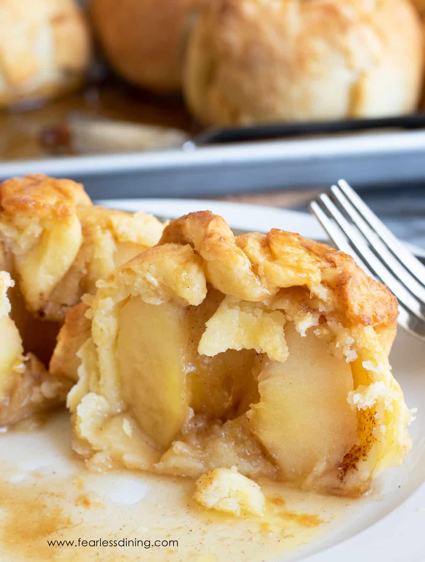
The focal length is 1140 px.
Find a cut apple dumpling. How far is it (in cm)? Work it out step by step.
Position in the image: (238, 363)
Opposite edges: (58, 340), (396, 382)
Span in the image = sqrt((396 - 58)**2 + (382 - 340)**2) = 341 px
Actual span ~ 7.8 cm
Depth = focal length * actual span / span in the image = 1140 * 7.8 / 341 = 26.1 cm
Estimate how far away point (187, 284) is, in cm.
25.7
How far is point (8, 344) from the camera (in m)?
0.28
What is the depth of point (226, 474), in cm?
25.8
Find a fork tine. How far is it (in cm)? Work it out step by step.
Position in the image: (336, 235)
Opposite edges: (310, 203), (373, 277)
Span in the image = sqrt((373 - 310)**2 + (277 - 203)**2) = 97 px
Actual span ~ 2.7 cm
Depth = focal length * actual span / span in the image = 1140 * 2.7 / 97 = 31.7 cm
